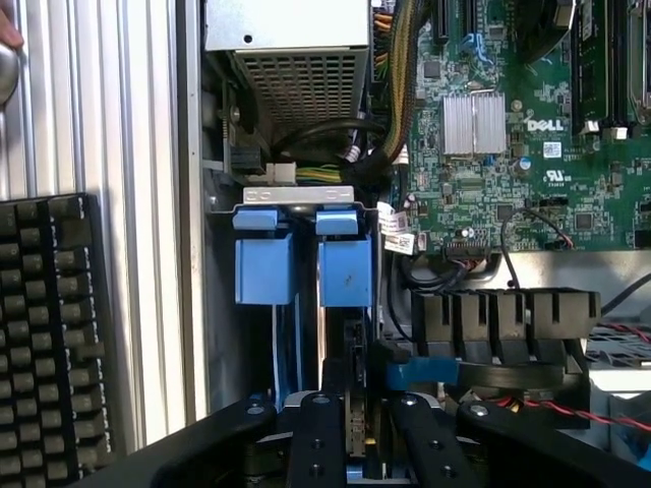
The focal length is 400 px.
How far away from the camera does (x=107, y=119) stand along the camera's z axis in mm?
327

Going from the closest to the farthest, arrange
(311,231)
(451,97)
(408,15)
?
(311,231)
(408,15)
(451,97)

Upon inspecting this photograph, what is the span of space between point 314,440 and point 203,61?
0.141 metres

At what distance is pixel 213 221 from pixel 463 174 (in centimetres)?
20.6

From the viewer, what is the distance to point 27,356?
0.293m

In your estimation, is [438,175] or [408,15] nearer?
[408,15]

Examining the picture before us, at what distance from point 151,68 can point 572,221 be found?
35.2cm

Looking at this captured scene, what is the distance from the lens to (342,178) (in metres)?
0.230

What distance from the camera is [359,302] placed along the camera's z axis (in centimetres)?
16.1

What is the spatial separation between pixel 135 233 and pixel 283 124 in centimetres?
16.8

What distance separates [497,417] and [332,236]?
90mm

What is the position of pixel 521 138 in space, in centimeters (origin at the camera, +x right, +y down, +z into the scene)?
(14.5, -8.1, 29.4)

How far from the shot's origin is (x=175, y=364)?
0.331m

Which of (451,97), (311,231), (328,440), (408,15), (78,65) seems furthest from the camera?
(78,65)

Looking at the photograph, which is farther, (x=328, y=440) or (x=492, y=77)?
(x=492, y=77)

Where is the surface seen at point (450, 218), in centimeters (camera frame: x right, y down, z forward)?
(9.3, -2.3, 29.7)

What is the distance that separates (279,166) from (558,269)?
23.3cm

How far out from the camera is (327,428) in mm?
91

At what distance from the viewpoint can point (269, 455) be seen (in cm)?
9.6

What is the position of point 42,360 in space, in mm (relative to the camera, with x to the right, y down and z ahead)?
(-209, 83, 292)

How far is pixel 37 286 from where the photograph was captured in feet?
0.954

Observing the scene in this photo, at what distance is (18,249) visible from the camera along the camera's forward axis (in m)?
0.292
